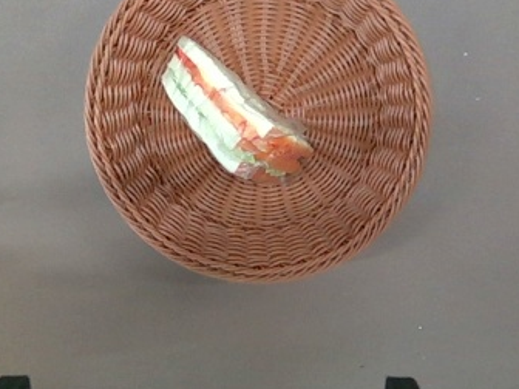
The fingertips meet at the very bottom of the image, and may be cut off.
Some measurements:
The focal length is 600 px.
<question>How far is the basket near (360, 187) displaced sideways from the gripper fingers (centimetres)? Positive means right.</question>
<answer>10.9</answer>
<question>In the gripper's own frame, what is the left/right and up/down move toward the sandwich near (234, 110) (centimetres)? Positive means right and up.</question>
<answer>(-0.4, 6.7)</answer>
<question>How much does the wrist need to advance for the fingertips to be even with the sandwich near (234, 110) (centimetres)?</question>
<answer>30.1</answer>
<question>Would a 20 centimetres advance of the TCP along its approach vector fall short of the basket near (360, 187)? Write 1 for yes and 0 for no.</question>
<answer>1</answer>
